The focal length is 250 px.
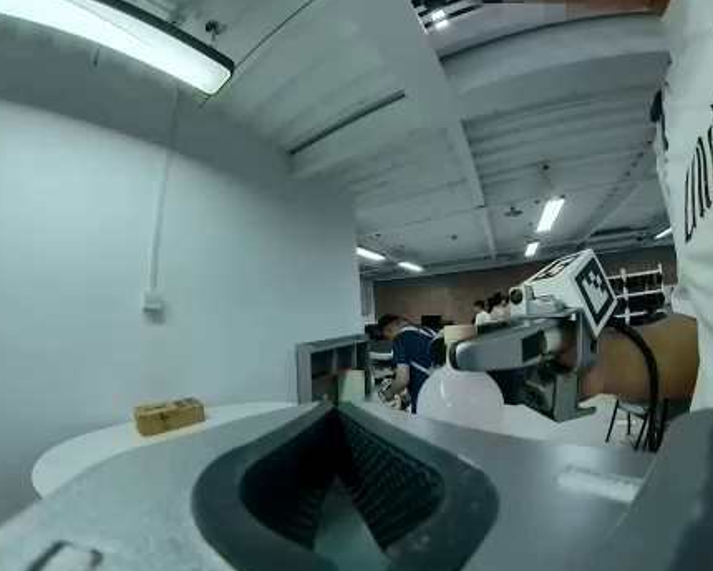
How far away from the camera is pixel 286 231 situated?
186.8cm

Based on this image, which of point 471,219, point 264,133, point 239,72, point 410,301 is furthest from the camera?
point 410,301

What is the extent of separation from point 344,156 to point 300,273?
0.961 m

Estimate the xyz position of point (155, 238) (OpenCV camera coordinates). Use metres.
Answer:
(-1.034, -0.247, 1.043)

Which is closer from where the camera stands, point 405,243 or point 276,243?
point 276,243

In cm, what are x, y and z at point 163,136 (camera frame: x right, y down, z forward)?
(-109.3, -87.0, 106.6)

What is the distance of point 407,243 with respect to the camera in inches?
181.25

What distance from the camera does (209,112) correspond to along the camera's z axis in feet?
4.348

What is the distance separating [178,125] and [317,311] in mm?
1710

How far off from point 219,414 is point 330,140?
6.546ft

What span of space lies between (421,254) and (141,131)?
4529 mm

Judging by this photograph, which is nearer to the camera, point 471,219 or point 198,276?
point 198,276

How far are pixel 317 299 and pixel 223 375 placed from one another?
1.017 m

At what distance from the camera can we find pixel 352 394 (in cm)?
211.4

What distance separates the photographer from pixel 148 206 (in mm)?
1014

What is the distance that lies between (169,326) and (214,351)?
0.996ft

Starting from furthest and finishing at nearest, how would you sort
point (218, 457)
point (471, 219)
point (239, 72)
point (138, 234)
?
1. point (471, 219)
2. point (239, 72)
3. point (138, 234)
4. point (218, 457)

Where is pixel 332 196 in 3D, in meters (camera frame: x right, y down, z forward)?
(-0.235, -0.909, 2.465)

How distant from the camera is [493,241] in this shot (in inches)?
171.05

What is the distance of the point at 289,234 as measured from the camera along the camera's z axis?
6.237 ft

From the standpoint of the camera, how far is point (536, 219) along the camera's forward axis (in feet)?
12.120

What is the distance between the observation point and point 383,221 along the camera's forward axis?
12.369 ft

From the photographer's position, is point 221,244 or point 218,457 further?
point 221,244
